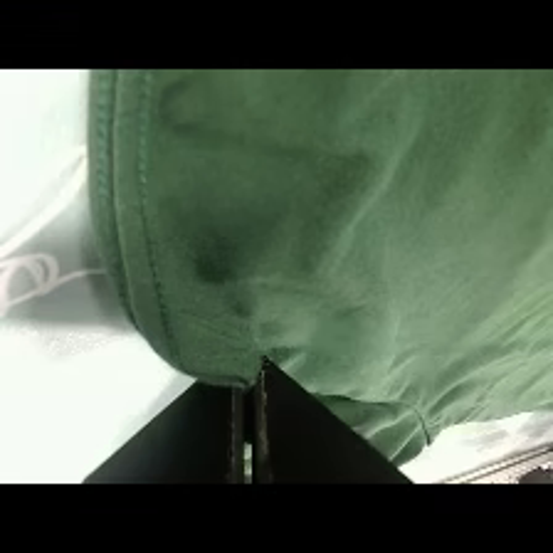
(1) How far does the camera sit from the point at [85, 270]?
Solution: 4.9 inches
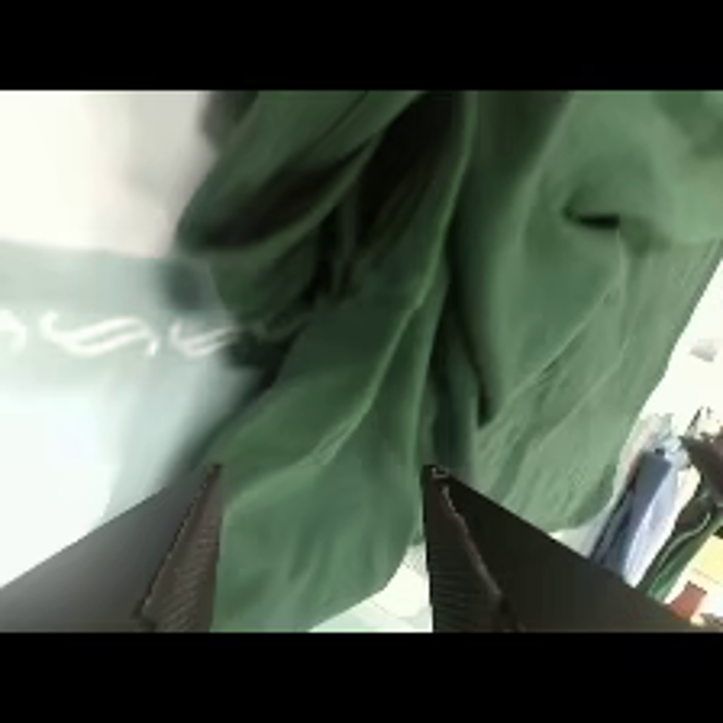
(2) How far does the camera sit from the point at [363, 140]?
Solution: 7.6 inches
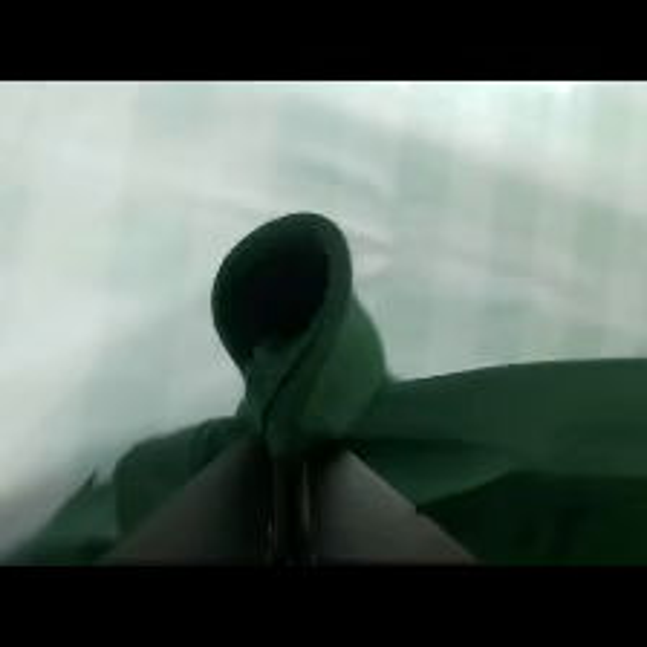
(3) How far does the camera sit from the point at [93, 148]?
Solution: 12.8 inches
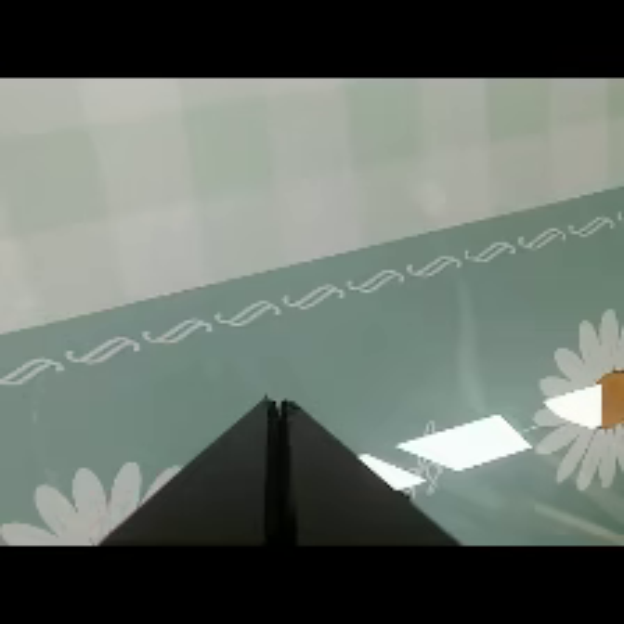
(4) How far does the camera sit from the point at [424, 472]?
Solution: 15.1 inches
